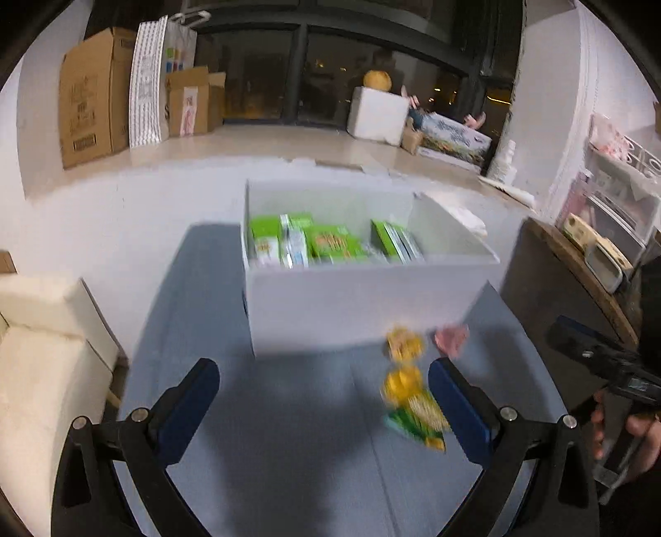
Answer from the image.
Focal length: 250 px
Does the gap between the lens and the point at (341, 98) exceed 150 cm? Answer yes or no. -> No
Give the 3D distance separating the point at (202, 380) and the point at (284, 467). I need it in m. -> About 0.144 m.
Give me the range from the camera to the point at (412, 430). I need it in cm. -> It's 19.5 cm away.
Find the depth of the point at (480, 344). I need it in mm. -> About 307 mm from the camera.
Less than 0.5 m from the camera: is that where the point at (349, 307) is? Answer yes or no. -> Yes
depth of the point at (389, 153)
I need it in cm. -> The camera is 59.0 cm from the point at (389, 153).
